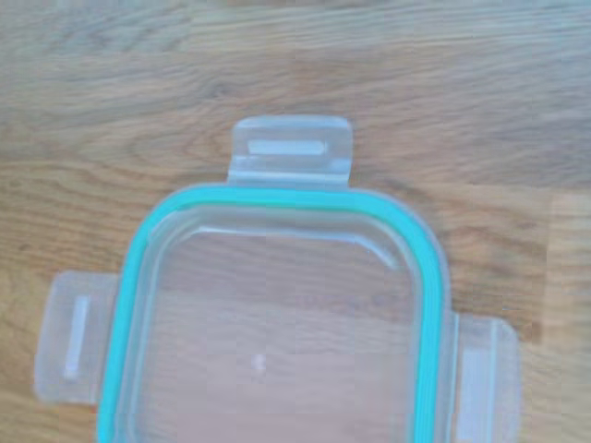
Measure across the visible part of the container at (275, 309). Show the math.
Physical span: about 15.3 cm
Edges: (55, 279), (448, 279)
Span in pixels = 448 - 55 = 393 px
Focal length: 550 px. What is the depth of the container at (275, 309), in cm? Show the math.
Distance from the camera = focal length * physical span / span in pixels = 550 * 15.3 / 393 = 21.4 cm
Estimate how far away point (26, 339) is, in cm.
24.0
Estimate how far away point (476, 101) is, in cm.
19.7
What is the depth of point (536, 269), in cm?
18.0
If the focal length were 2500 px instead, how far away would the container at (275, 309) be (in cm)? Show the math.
Distance from the camera = focal length * physical span / span in pixels = 2500 * 15.3 / 393 = 97.3 cm
